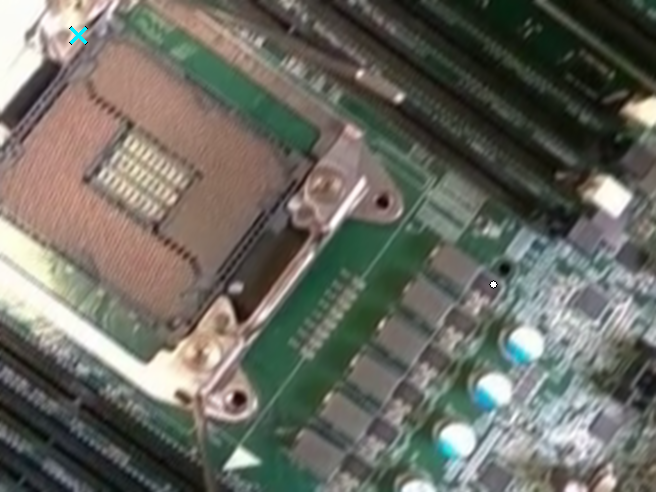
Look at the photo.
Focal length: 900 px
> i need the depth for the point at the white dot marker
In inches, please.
8.2in
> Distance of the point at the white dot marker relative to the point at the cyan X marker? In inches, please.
4.4in
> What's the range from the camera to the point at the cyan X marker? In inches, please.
8.2in
